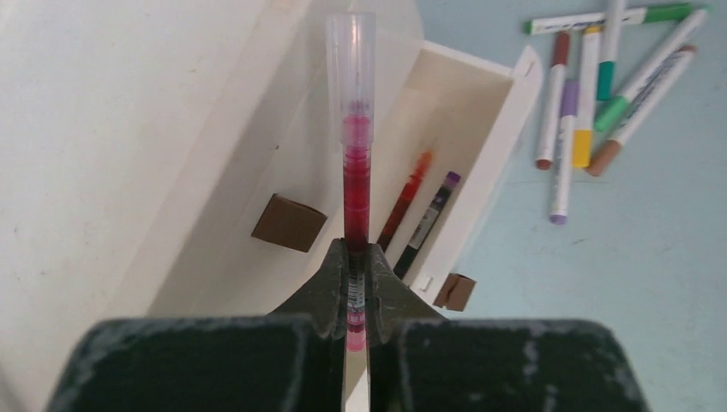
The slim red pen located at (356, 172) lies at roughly thirteen centimetres from the camera.
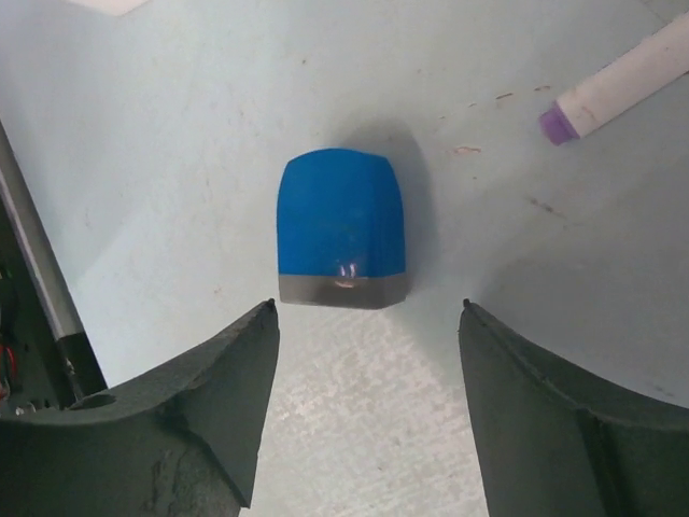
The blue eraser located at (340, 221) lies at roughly fifteen centimetres from the camera.
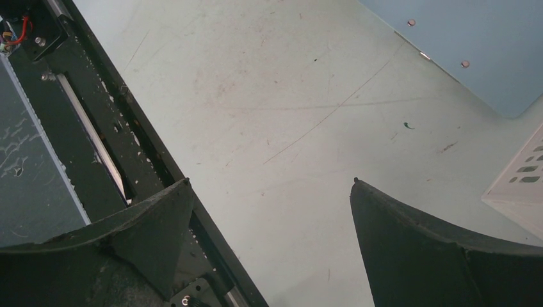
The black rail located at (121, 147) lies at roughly thirty-eight centimetres from the camera.
